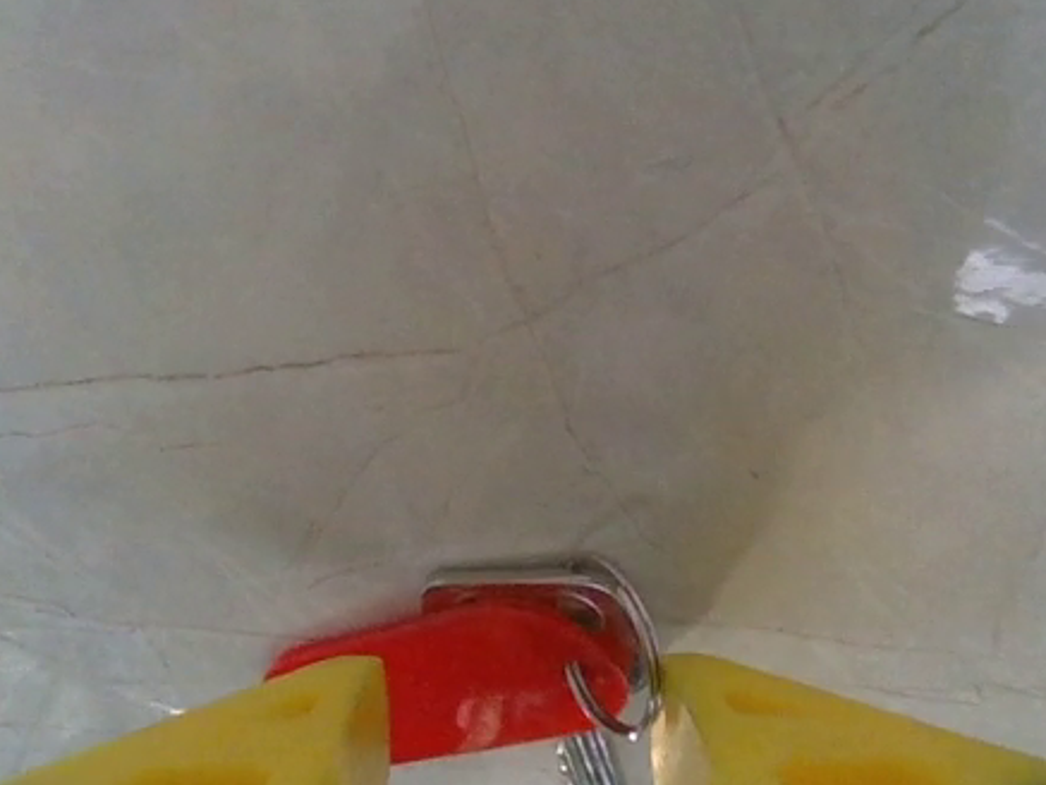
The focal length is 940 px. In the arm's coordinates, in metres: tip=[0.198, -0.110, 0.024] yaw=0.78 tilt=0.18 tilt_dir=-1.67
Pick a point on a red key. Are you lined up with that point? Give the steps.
Red key: at (472, 668)
Where the gripper would land: (527, 643)
Error right in the image ~ -0.006 m
Error up in the image ~ -0.005 m
Image right, in the arm's axes = (cos(yaw), sin(yaw)) = (cos(0.78), sin(0.78)) = (0.711, 0.703)
Image up, in the arm's axes = (-sin(yaw), cos(yaw)) = (-0.703, 0.711)
Move = error right * image right + error up * image up = -0.006 * (0.711, 0.703) + (-0.005) * (-0.703, 0.711) = (-0.001, -0.008) m
Target = tip + move = (0.198, -0.110) + (-0.001, -0.008) = (0.197, -0.118) m
Length of the move = sqrt((-0.001)**2 + (-0.008)**2) = 0.008 m
Lined up (within 0.02 m)? 0.008 < 0.02, so yes
